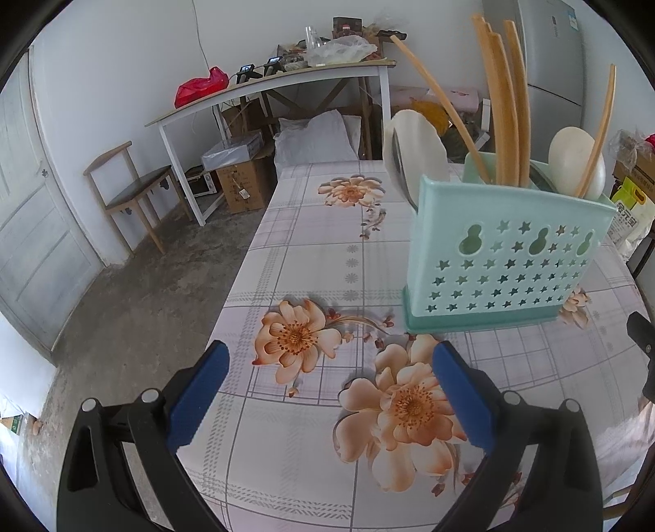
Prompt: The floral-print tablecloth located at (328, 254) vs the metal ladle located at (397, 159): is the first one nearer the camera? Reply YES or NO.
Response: NO

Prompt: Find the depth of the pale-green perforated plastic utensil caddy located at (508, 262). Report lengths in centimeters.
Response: About 14.8 centimeters

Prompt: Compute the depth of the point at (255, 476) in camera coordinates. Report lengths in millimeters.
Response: About 142 millimeters

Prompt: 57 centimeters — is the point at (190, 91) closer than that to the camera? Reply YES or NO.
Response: NO

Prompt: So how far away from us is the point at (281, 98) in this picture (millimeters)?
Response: About 1514 millimeters

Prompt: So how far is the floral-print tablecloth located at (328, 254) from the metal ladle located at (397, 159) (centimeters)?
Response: About 17.7 centimeters

